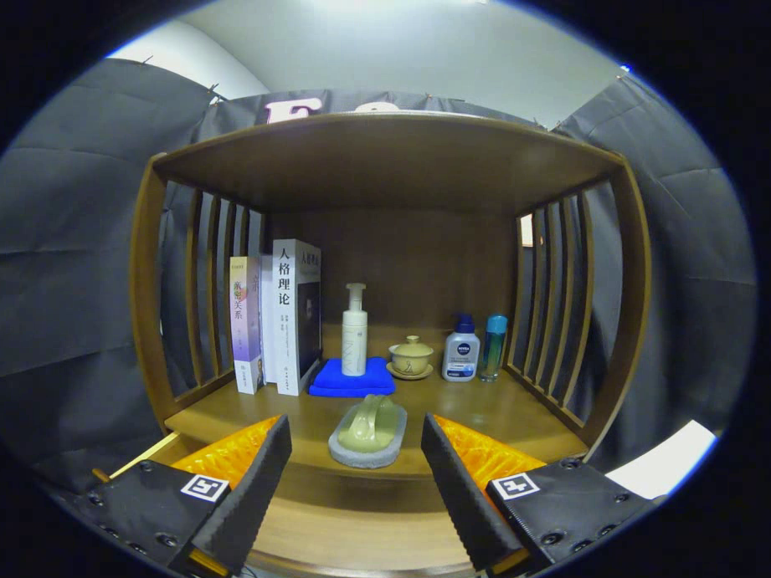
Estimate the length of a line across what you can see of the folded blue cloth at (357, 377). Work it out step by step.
Physical size ≈ 12.2 cm
Opposite edges: (315, 379), (392, 376)
Size in pixels = √((392 − 315)² + (379 − 376)²) = 77 px
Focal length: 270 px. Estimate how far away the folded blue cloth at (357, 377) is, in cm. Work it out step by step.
Depth = focal length × physical size ÷ size in pixels = 270 × 12.2 ÷ 77 = 42.8 cm
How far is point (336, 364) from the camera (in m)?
0.497
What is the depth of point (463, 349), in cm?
45.0
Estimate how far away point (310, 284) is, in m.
0.460
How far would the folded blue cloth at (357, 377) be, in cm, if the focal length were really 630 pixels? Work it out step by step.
Depth = focal length × physical size ÷ size in pixels = 630 × 12.2 ÷ 77 = 99.8 cm
